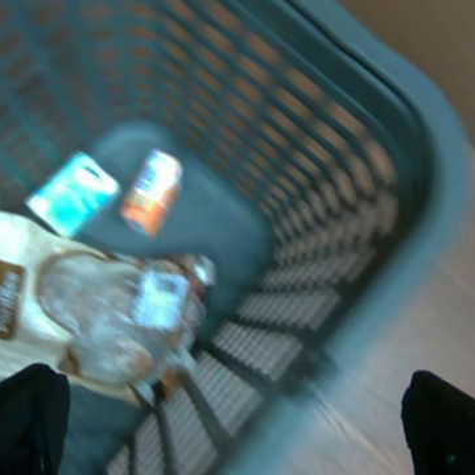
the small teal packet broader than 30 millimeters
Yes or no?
Yes
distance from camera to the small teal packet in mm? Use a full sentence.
The depth of the small teal packet is 420 millimeters.
